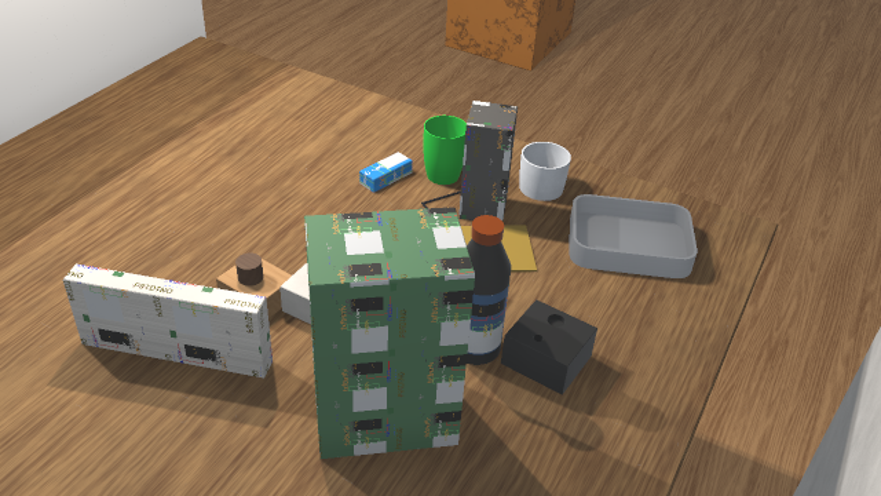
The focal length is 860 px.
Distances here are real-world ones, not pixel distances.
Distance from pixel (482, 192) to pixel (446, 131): 13.2 centimeters
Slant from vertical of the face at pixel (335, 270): 90°
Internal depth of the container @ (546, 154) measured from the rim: 4.4 centimeters
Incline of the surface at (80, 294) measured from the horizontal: 90°
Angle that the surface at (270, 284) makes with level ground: 3°
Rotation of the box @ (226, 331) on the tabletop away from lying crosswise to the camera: 11°
